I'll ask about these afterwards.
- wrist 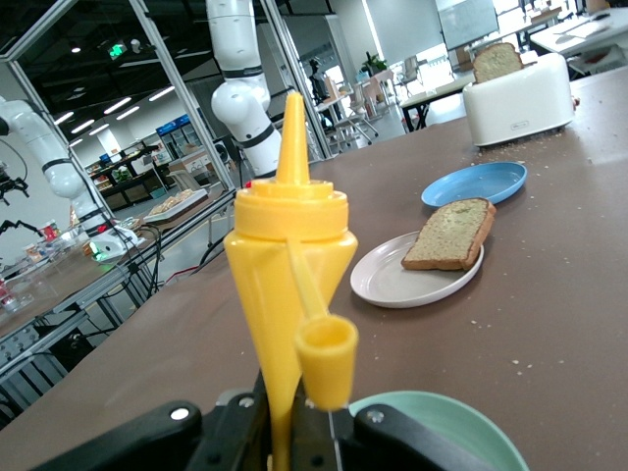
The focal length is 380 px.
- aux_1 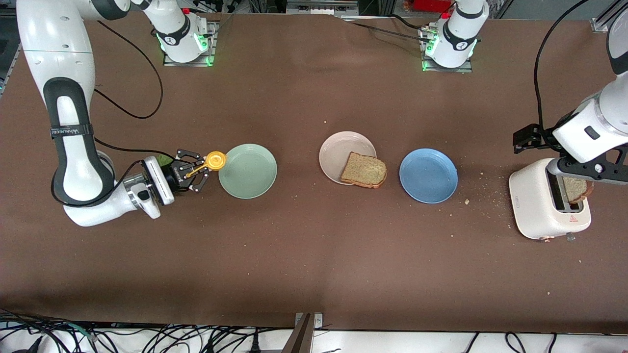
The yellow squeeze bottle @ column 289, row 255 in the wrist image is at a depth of one hundred nine millimetres.
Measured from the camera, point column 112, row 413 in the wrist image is five hundred fifty-three millimetres away.
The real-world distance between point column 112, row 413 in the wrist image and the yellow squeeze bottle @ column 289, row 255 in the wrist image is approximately five hundred ninety millimetres.
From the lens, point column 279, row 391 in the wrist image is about one hundred fifteen millimetres away.
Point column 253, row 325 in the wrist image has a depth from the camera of one hundred twelve millimetres.
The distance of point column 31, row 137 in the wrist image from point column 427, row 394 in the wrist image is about one thousand six hundred ninety-eight millimetres.
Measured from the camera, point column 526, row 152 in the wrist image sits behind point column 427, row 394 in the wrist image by five hundred eleven millimetres.
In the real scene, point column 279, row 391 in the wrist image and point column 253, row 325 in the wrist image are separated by twenty-two millimetres, point to point.
